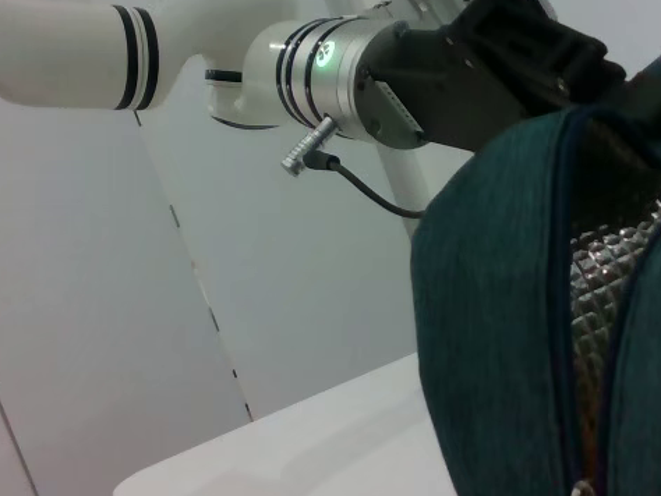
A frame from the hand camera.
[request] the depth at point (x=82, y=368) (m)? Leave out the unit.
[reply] 1.41
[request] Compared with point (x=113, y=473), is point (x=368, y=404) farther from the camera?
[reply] no
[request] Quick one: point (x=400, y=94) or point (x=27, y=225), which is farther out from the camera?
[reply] point (x=27, y=225)
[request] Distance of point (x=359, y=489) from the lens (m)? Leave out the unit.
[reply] 0.52
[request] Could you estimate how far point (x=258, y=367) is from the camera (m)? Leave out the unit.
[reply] 1.44
